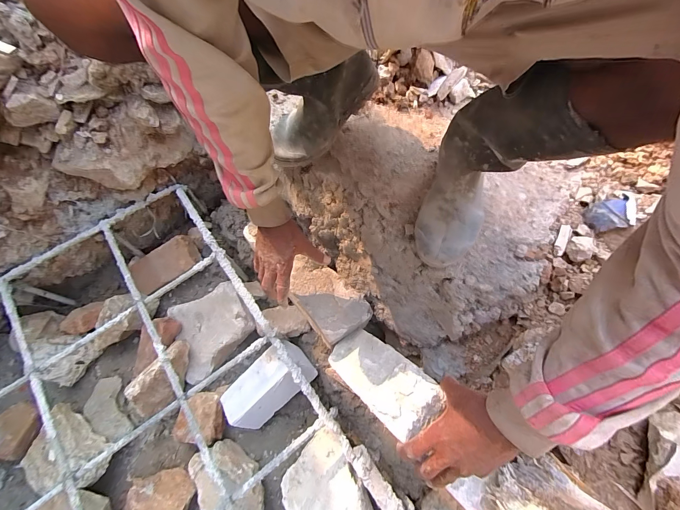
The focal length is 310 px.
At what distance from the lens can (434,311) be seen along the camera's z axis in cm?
58.2

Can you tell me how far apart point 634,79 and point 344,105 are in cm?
45.8

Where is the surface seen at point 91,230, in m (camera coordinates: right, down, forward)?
(-0.623, -0.062, 0.779)

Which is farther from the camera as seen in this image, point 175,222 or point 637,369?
point 175,222

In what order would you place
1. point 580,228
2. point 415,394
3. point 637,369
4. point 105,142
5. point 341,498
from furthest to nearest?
point 105,142
point 341,498
point 580,228
point 415,394
point 637,369

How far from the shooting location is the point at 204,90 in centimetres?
34.8

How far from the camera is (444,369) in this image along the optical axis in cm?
61.3

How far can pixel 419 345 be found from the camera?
64.7 cm

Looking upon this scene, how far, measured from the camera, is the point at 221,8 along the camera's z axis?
0.980 feet

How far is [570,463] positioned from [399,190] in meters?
0.489

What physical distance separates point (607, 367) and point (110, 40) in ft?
1.973

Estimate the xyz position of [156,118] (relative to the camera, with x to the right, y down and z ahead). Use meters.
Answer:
(-0.410, -0.304, 0.692)

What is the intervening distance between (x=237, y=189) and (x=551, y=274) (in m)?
0.526

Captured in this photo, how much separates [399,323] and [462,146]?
36.2cm

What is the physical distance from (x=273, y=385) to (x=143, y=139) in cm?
64.5

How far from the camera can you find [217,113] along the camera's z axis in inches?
14.75

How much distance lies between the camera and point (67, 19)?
329 mm

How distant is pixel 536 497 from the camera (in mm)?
394

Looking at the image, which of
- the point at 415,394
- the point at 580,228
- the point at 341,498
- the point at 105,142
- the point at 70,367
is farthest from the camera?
the point at 70,367

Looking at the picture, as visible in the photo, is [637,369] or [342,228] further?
[342,228]

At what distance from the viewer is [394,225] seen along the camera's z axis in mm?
592

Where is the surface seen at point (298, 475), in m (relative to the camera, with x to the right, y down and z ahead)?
(-0.086, 0.457, 0.645)

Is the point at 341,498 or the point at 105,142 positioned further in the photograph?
the point at 105,142
